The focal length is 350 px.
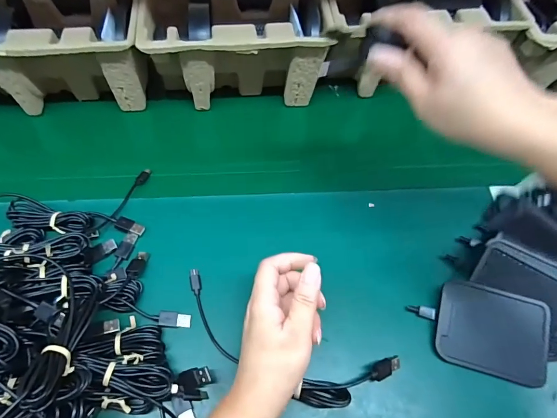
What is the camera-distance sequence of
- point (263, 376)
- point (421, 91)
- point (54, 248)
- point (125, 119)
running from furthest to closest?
point (125, 119)
point (54, 248)
point (421, 91)
point (263, 376)

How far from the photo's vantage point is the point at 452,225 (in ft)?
1.365

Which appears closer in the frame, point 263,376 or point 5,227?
point 263,376

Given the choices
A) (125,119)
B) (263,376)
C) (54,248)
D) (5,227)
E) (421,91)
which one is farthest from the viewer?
(125,119)

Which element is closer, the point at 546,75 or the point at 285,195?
the point at 285,195

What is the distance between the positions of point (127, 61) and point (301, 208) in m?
0.264

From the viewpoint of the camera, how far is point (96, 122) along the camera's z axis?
47.9 centimetres

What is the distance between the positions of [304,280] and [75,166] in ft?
1.330

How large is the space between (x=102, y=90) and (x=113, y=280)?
0.287m

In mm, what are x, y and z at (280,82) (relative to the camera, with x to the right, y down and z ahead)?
(-1, -173, 499)

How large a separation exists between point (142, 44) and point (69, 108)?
7.03 inches

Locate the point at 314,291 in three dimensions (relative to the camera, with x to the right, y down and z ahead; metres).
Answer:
(0.027, 0.065, 0.276)

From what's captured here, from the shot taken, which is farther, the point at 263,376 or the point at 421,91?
the point at 421,91

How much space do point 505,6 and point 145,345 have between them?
0.556m

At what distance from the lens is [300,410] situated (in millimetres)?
311

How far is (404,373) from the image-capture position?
334 mm

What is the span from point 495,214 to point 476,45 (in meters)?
0.118

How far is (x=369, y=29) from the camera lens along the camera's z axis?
0.962ft

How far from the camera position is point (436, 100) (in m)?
0.260

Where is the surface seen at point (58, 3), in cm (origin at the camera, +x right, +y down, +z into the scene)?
(-28.8, -26.7, 44.4)

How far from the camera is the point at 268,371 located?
0.242 m

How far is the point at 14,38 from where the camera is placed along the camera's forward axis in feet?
1.200

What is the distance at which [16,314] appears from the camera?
274 millimetres
